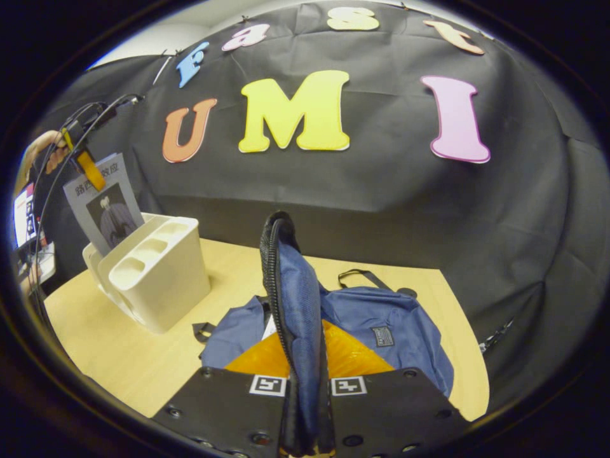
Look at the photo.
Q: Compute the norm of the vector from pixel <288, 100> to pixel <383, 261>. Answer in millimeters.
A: 632 mm
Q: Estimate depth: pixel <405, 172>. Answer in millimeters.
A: 443 mm
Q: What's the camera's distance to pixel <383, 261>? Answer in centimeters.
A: 57.8 cm
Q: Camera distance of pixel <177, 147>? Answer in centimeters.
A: 66.3 cm
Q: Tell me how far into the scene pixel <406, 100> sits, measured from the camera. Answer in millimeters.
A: 378 mm
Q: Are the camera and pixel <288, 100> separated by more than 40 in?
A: Nope
